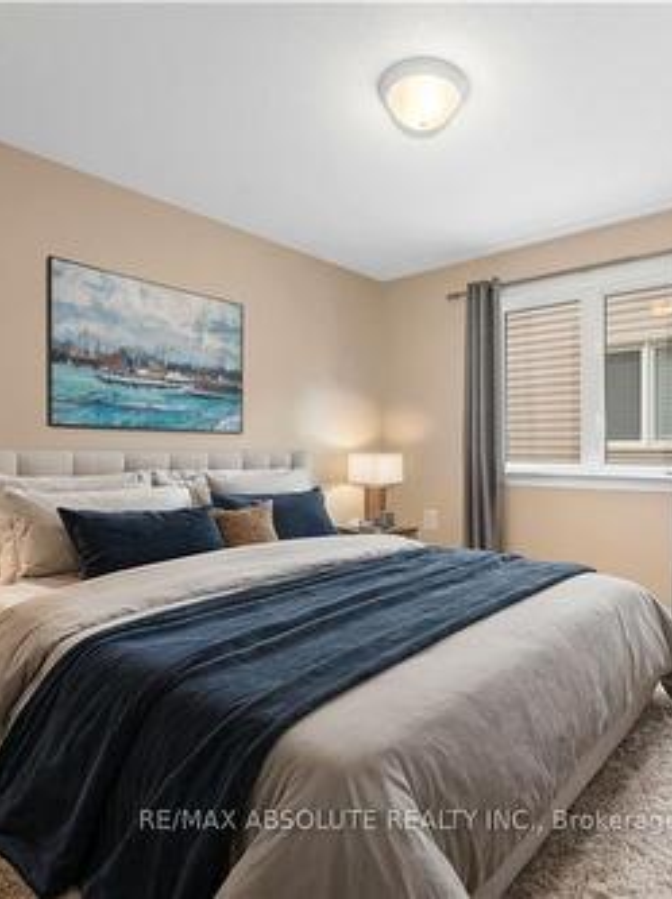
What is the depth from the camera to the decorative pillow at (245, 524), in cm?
284.0
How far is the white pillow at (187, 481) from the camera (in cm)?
314.5
